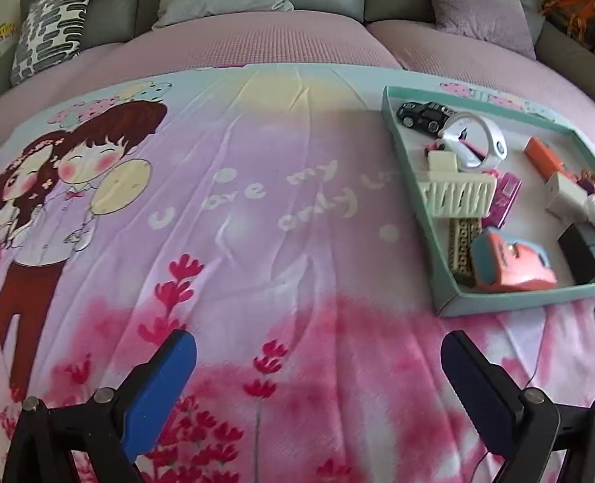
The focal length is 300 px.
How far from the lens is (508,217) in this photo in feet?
0.65

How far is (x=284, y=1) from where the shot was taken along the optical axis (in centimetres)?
63.8

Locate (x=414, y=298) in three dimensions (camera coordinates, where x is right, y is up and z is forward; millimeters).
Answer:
(69, -34, 165)

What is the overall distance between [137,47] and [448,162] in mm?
728

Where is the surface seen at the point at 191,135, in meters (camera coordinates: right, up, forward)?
(-0.103, 0.103, 0.264)

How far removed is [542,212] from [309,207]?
213mm

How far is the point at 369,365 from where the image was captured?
14.1cm

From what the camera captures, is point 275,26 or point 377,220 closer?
point 377,220

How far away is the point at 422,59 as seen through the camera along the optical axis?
18.69 inches

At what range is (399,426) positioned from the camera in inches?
4.70

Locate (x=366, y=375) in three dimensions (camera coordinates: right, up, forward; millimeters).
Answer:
(34, -68, 138)

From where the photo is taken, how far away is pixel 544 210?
20.4 cm

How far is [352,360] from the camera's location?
0.473ft

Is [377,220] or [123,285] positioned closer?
[123,285]

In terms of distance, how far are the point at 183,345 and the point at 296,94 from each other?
0.959ft

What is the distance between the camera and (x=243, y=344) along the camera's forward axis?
0.15m

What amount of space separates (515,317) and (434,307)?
62 millimetres

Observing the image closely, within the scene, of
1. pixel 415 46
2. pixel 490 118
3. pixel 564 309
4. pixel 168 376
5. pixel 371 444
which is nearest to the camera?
pixel 168 376

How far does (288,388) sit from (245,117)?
248mm

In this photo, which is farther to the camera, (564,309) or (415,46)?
(415,46)

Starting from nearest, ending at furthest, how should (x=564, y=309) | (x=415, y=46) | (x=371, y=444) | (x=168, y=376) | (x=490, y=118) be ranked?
(x=168, y=376) → (x=371, y=444) → (x=564, y=309) → (x=490, y=118) → (x=415, y=46)

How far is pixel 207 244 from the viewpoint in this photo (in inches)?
7.49

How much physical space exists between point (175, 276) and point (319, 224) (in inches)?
3.94
